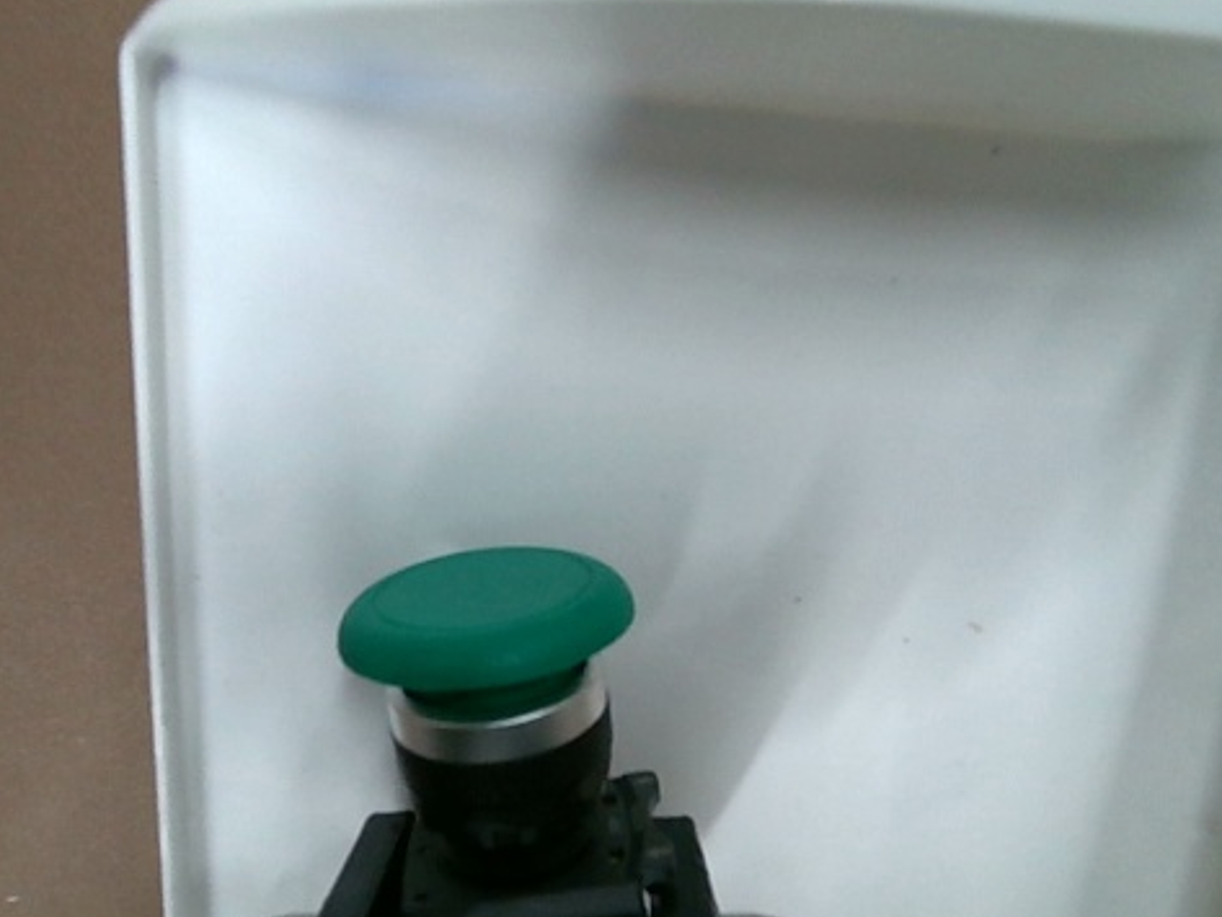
**Question:** width check, the green cap vs 0.07 meters: is it wider
**Answer:** No.

**Question:** Give me the depth of the green cap. (Unit: metres) Roughly is fine.
**Answer:** 0.13 meters.

